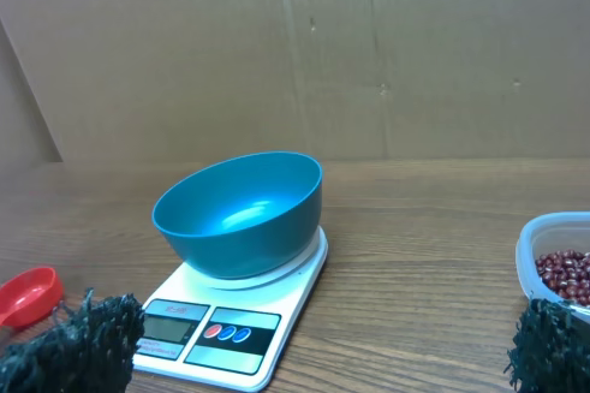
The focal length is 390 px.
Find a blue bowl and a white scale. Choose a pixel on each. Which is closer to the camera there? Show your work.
Blue bowl: at (236, 218), depth ≈ 45.6 cm
White scale: at (220, 321), depth ≈ 33.9 cm
Depths: 33.9 < 45.6
Answer: white scale
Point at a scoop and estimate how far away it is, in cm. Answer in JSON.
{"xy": [25, 301], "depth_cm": 42.4}
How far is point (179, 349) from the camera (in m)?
0.32
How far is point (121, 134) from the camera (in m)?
0.83
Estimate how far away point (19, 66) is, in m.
0.84
